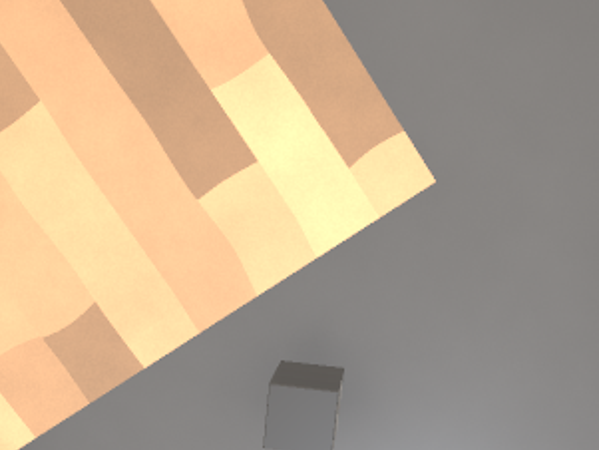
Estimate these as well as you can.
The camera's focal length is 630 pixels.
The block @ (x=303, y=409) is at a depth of 7 inches.
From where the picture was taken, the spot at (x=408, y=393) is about 8 inches away.
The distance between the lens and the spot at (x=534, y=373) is 7 inches.
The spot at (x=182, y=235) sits 8 inches from the camera.
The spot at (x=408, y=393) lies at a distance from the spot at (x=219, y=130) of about 4 inches.
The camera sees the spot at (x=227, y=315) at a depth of 8 inches.
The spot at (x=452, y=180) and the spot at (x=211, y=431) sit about 4 inches from each other.
